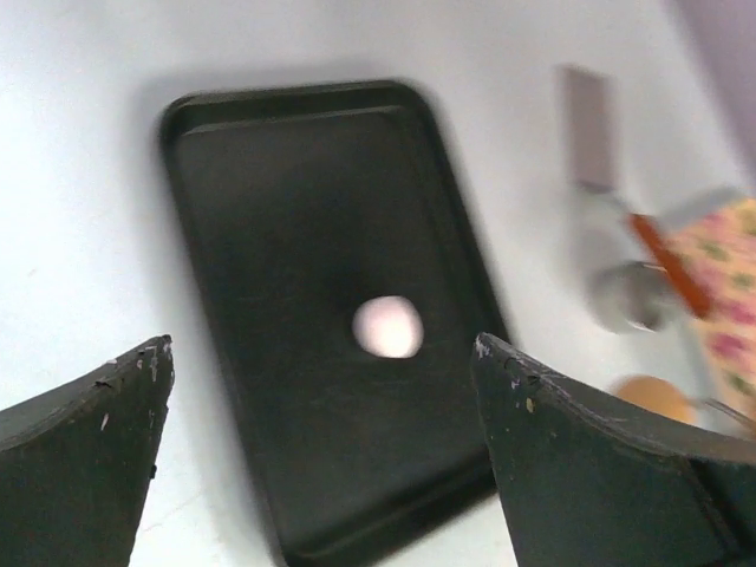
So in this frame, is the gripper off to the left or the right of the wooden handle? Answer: left
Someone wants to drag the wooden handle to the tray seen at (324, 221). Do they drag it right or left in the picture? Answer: left
